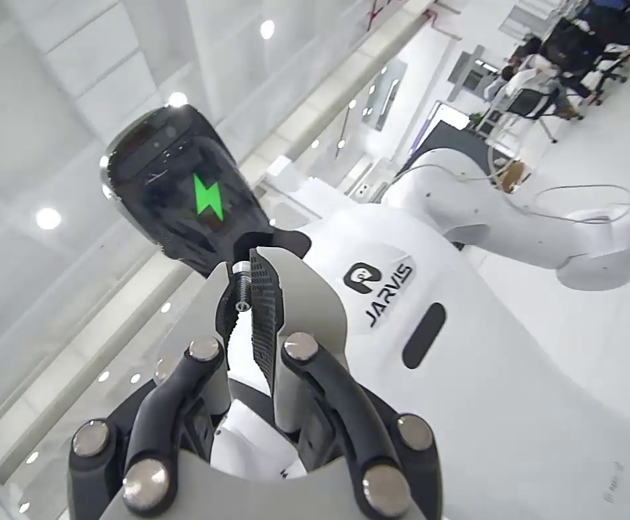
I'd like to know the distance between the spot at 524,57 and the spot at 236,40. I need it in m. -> 3.37 m
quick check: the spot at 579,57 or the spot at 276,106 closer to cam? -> the spot at 579,57
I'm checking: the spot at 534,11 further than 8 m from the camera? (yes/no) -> no
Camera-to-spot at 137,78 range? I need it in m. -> 3.23 m
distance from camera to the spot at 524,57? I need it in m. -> 3.56 m
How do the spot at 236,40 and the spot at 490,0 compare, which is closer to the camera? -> the spot at 236,40
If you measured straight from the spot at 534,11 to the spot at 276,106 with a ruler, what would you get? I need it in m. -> 4.12 m
